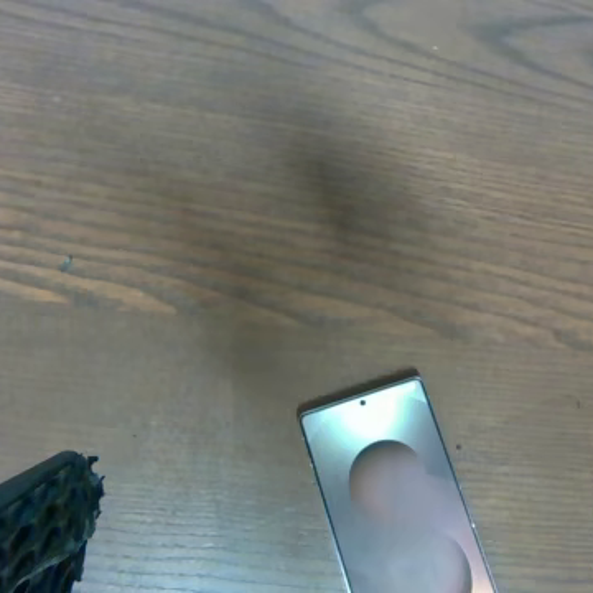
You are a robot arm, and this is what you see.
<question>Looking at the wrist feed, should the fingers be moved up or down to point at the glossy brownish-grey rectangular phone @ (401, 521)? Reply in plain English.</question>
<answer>Should be down.</answer>
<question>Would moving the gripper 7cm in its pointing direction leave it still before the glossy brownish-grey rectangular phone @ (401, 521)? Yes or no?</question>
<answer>yes</answer>
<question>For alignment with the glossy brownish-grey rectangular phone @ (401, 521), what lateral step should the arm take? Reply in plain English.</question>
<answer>2.5cm right.</answer>
